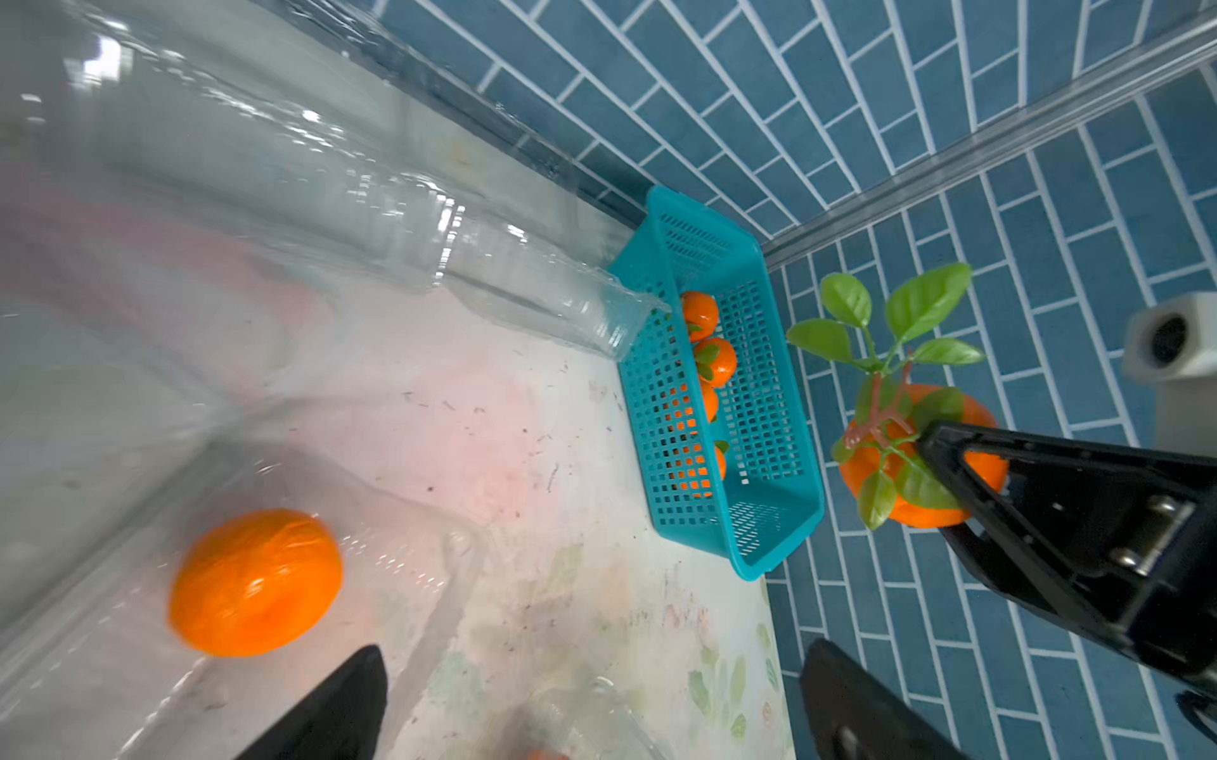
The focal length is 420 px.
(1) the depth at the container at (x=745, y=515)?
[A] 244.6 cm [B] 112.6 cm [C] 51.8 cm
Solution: C
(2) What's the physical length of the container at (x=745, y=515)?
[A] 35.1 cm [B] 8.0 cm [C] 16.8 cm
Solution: A
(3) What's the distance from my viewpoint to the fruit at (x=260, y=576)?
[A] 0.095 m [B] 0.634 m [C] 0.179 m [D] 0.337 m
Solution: C
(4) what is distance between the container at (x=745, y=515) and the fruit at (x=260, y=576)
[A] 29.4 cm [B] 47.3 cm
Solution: B
